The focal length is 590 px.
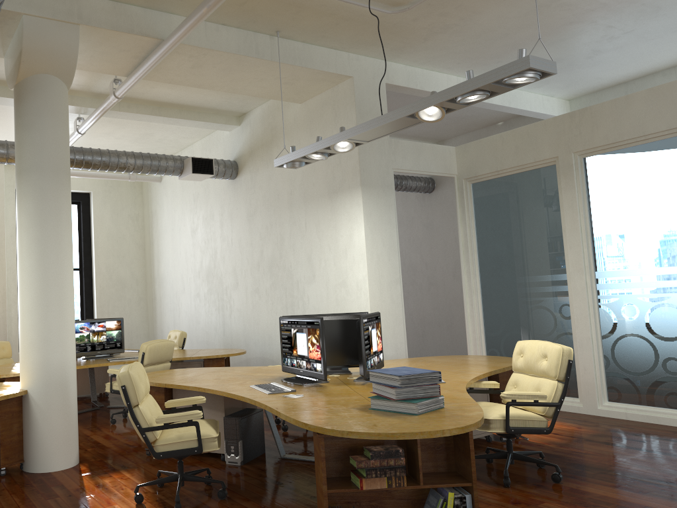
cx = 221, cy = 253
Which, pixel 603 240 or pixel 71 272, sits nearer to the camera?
pixel 71 272

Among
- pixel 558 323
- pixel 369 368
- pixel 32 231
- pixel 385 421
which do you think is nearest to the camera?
pixel 385 421

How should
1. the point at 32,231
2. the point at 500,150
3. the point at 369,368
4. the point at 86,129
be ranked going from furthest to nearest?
the point at 86,129, the point at 500,150, the point at 32,231, the point at 369,368

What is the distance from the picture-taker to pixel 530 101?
29.7ft

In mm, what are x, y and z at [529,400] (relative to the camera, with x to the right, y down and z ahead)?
(2385, 1134, 4542)

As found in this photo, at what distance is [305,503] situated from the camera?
4.18m

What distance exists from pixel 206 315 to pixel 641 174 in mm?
6731

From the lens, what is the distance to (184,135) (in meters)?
10.4

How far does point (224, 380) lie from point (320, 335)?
115 cm

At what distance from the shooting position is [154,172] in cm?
896

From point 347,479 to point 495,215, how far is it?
533cm

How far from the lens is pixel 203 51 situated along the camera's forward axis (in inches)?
248

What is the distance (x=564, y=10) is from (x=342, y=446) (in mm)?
5669

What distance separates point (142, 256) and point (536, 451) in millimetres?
9515

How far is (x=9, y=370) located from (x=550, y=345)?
594 centimetres

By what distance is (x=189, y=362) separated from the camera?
8161mm

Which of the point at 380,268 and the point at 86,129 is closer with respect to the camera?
the point at 380,268

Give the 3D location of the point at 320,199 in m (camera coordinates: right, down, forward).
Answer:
(1.32, -0.73, 7.79)

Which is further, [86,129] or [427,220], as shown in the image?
[427,220]

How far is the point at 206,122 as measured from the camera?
30.5 feet

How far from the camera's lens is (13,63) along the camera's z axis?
5.73 m

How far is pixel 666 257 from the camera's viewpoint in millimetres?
5944

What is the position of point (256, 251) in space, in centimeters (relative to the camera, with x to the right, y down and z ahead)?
(55, -5, 913)
